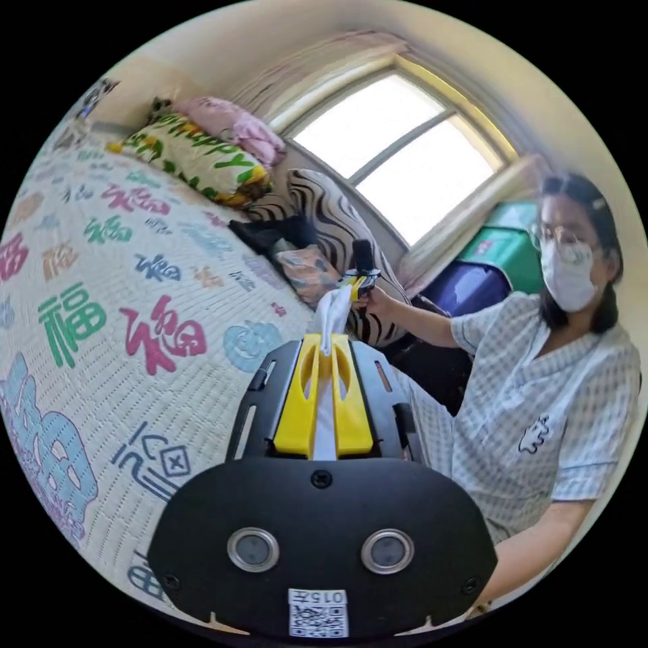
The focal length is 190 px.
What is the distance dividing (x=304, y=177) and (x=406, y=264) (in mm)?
760

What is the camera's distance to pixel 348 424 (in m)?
0.068

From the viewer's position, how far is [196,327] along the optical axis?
9.23 inches

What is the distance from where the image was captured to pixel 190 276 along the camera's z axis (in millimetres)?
282

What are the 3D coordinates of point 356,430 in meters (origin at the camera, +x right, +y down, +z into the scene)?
(0.011, 0.038, 0.065)

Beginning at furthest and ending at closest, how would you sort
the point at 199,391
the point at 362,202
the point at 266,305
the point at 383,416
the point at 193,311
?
the point at 362,202, the point at 266,305, the point at 193,311, the point at 199,391, the point at 383,416

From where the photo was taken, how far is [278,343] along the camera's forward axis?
14.46 inches

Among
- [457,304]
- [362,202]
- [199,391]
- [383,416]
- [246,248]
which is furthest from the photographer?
[362,202]

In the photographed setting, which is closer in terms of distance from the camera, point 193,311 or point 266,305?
point 193,311

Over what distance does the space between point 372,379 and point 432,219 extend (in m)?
1.580

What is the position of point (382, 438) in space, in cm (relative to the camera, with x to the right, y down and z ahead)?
(2.1, 4.0, 6.2)

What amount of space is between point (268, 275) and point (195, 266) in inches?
9.92

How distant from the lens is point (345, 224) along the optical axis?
0.717 meters

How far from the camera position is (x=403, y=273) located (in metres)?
1.068

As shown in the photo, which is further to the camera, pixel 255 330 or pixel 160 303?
pixel 255 330

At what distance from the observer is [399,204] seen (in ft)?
3.818

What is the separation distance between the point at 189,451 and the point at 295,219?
0.832m

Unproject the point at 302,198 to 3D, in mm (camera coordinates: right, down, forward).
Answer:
(-106, -607, 746)

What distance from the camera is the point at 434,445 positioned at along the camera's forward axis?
1.254 ft

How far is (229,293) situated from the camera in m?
0.345

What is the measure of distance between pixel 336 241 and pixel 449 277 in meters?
0.677

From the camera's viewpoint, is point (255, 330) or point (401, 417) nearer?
point (401, 417)

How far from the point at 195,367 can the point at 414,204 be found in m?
1.599
